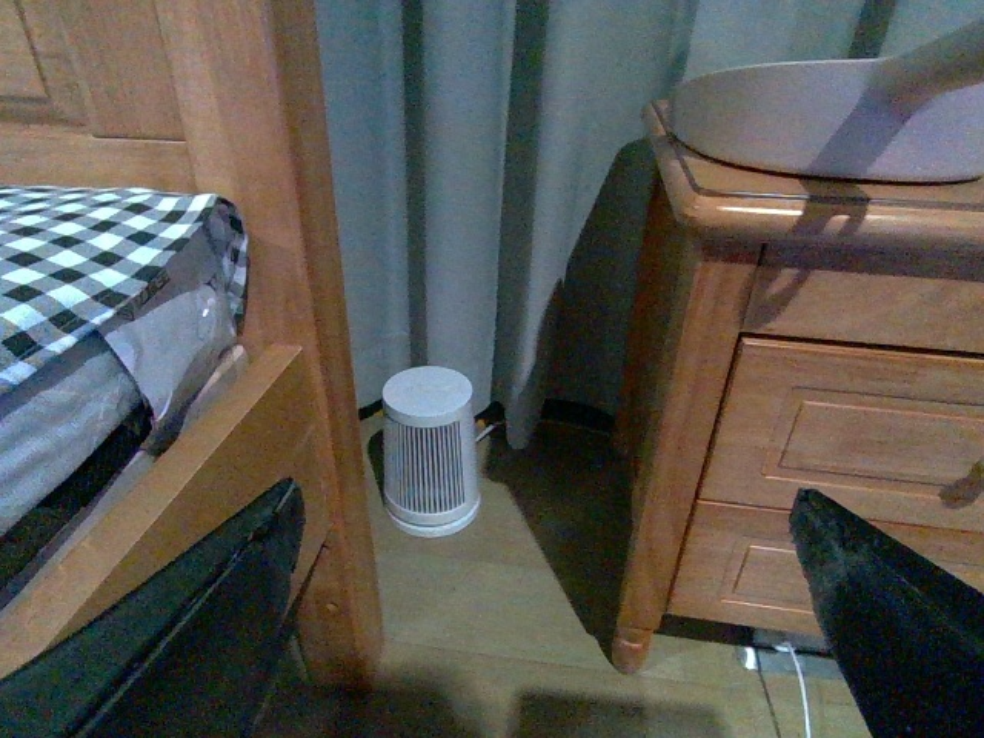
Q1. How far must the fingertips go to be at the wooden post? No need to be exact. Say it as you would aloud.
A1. Thirty-three centimetres.

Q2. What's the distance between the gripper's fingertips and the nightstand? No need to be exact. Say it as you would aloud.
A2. Thirty-eight centimetres.

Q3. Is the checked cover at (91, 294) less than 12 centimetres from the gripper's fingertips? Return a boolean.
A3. False

